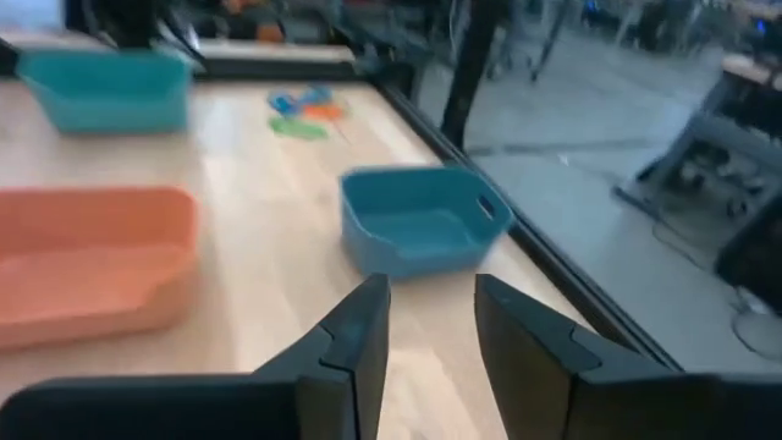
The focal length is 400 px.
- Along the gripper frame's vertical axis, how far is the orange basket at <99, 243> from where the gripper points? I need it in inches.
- 3 inches down
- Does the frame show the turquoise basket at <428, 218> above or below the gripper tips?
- above
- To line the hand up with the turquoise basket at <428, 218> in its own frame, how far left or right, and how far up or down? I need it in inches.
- 1 inch to the right; 4 inches down
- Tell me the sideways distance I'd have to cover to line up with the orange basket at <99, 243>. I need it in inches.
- 10 inches to the left
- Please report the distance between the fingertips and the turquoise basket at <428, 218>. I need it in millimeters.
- ~326 millimeters
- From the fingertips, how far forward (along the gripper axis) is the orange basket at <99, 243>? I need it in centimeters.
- ~19 centimeters
